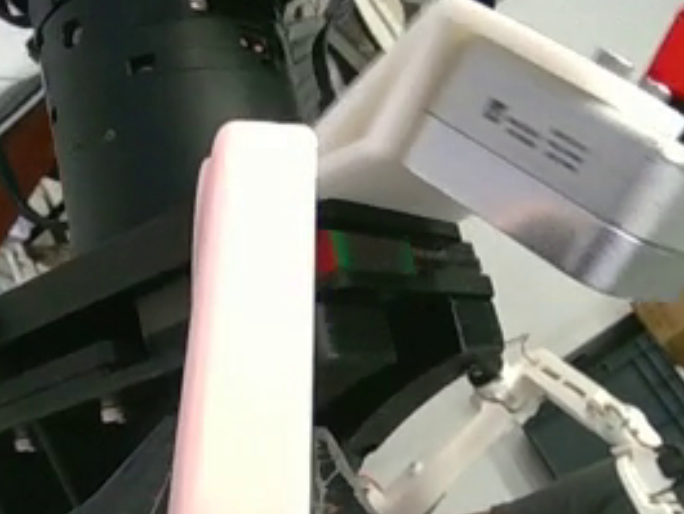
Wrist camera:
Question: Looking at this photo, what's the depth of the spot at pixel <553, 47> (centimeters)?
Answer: The spot at pixel <553, 47> sits about 15.2cm away.

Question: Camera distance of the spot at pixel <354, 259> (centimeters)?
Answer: Somewhere near 18.0cm.

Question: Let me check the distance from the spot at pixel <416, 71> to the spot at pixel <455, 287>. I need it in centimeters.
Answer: About 5.8cm, straight-line.

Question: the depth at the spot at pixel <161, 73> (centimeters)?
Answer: About 20.4cm.

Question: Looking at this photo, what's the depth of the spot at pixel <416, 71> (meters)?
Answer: About 0.157m.

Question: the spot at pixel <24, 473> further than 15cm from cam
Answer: yes

